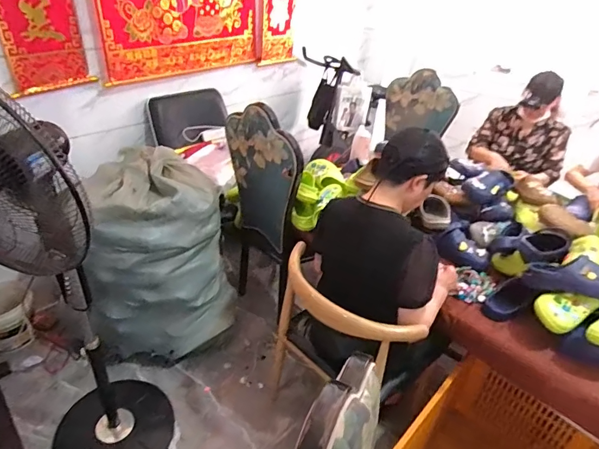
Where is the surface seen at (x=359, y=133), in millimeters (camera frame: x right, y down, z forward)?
(327, -498, 2261)

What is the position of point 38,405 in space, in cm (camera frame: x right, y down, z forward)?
(-109.8, 76.3, 167.3)

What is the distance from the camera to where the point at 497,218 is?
1853mm

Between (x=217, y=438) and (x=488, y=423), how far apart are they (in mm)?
1158

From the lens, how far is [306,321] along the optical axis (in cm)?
159.0

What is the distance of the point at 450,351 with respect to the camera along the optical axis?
5.803 ft

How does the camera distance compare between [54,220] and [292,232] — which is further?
[292,232]

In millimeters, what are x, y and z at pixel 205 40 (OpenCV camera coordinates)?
(-567, -1106, 2445)

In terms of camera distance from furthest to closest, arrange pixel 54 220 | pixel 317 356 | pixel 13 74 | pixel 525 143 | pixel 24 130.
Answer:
pixel 525 143, pixel 13 74, pixel 317 356, pixel 54 220, pixel 24 130

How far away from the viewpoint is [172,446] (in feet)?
5.297

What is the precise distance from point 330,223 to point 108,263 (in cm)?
80.7

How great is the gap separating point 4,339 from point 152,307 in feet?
2.630

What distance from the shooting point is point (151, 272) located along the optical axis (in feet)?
5.206

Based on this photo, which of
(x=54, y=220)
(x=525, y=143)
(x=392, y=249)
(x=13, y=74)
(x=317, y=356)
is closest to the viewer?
(x=54, y=220)

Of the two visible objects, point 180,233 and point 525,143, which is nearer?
point 180,233

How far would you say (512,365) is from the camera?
1370 millimetres

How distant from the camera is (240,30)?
262.5 centimetres

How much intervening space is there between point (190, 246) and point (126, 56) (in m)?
1.142

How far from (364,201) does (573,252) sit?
2.809 feet

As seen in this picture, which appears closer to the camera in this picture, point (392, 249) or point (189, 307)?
point (392, 249)

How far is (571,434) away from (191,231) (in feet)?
5.539

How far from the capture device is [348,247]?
4.370 ft

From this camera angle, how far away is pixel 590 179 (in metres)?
2.363
